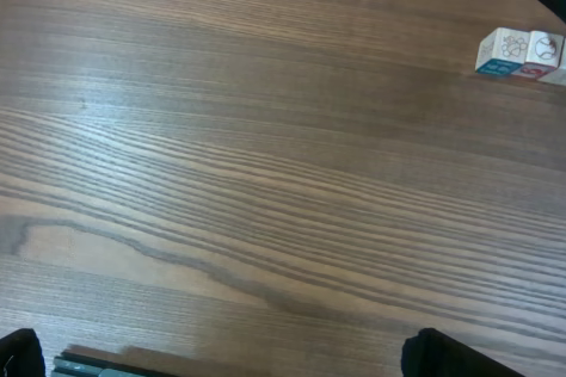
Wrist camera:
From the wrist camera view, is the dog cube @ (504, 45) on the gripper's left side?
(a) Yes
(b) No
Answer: (b)
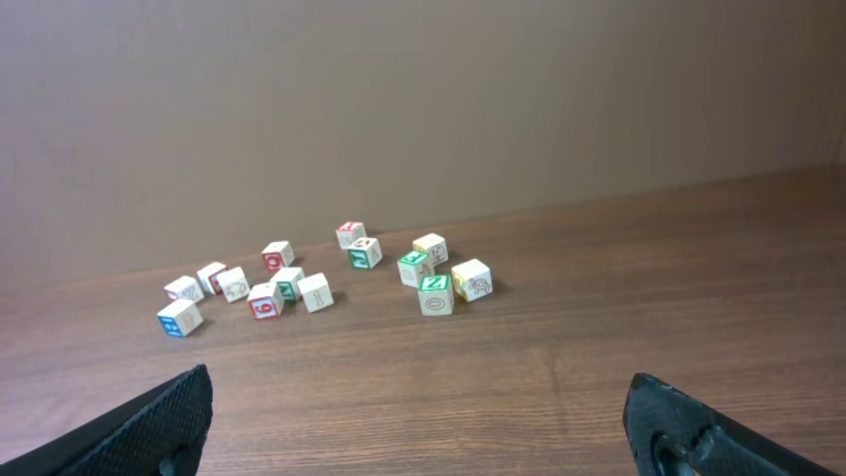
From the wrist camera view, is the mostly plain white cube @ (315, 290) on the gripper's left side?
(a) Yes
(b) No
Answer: (a)
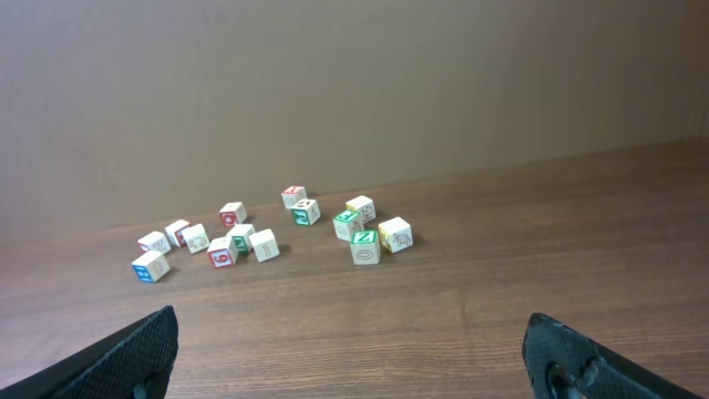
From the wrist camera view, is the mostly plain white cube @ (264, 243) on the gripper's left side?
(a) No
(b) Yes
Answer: (b)
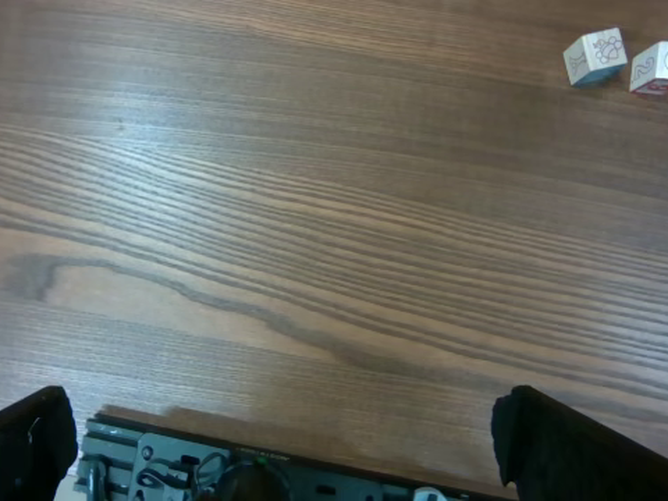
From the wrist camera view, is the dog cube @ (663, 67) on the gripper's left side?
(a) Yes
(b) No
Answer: (b)
